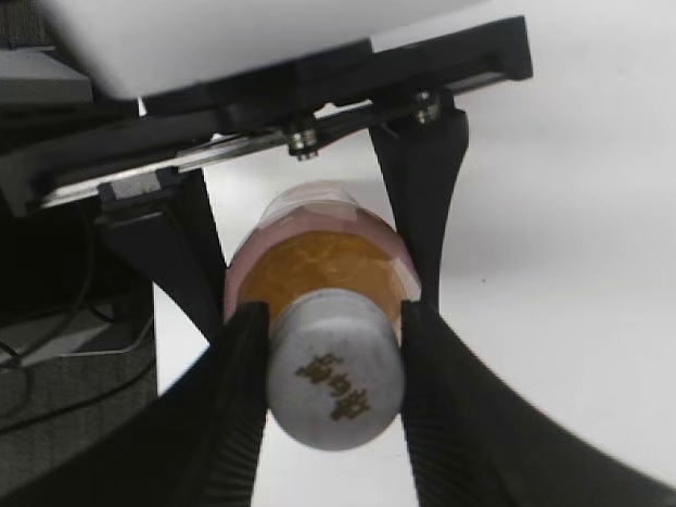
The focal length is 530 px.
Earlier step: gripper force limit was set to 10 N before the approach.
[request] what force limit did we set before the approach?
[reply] The force limit was set to 10 N.
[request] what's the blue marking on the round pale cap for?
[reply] The marking on the cap is gold-brown, not blue.
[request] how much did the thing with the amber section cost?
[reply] Can't tell from a photo.
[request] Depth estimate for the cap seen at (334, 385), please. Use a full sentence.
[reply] From the lens, the cap seen at (334, 385) is about 108 mm away.
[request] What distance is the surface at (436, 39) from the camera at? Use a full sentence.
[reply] The distance between the lens and the surface at (436, 39) is 151 mm.
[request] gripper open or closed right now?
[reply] Partly closed, with an object between the fingers.
